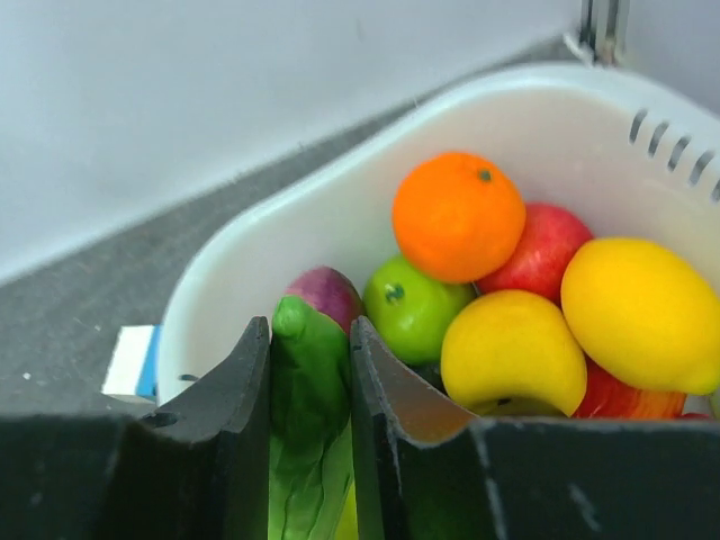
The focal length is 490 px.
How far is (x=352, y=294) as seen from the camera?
0.299 metres

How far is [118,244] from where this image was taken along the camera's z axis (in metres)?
0.545

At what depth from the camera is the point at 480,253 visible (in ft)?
0.890

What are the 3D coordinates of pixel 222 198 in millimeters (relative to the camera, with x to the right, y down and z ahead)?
(-152, -78, 524)

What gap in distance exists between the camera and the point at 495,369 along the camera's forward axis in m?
0.256

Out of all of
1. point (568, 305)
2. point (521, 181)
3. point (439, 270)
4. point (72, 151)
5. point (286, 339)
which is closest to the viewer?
point (286, 339)

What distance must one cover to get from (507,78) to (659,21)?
0.758 ft

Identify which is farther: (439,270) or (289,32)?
(289,32)

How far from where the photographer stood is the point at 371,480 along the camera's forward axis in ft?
0.280

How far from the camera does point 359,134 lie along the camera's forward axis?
1.652 feet

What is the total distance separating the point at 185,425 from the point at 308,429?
0.190 ft

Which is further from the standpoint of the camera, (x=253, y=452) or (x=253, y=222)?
(x=253, y=222)

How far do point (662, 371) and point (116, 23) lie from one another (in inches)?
18.13

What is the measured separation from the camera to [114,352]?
0.467 metres

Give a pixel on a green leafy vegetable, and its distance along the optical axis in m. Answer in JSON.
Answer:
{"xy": [308, 394], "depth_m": 0.123}

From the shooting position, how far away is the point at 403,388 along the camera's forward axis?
0.300 feet

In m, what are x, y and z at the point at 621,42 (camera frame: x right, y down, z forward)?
(0.238, -0.208, 0.463)

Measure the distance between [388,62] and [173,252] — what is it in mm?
296

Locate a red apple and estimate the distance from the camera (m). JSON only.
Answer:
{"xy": [551, 250], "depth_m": 0.287}
